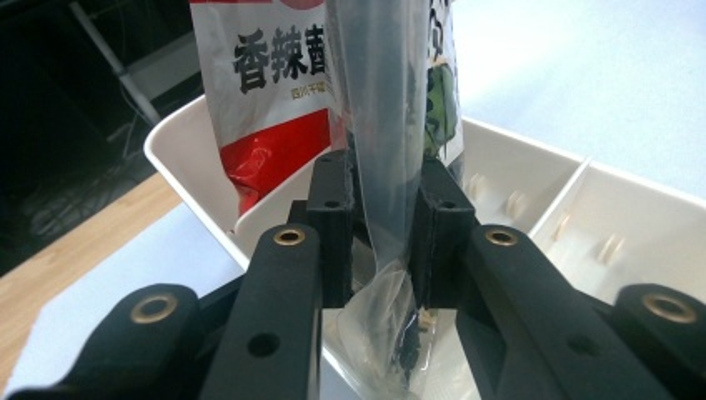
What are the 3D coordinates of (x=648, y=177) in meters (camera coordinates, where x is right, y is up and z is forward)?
(0.179, 0.014, 0.217)

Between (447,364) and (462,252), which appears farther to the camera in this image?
(447,364)

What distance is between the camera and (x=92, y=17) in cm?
114.1

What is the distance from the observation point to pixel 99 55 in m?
1.240

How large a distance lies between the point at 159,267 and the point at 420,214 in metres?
0.225

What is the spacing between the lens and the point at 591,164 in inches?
6.38

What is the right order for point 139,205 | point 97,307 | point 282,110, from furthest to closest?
point 139,205 → point 97,307 → point 282,110

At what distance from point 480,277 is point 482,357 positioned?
17 millimetres

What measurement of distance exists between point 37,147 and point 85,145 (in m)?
0.140

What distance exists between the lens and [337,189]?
9.2 cm

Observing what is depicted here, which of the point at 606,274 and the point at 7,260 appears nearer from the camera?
the point at 606,274

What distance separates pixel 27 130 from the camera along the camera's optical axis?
123.8cm

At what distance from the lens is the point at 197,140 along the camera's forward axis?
0.203m

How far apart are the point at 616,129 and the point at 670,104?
4.7cm

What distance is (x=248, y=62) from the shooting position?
0.535ft

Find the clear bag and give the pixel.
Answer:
(378, 125)

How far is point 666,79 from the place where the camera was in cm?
27.5

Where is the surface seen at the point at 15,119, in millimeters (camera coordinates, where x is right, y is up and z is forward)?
(-1129, 271, 1201)
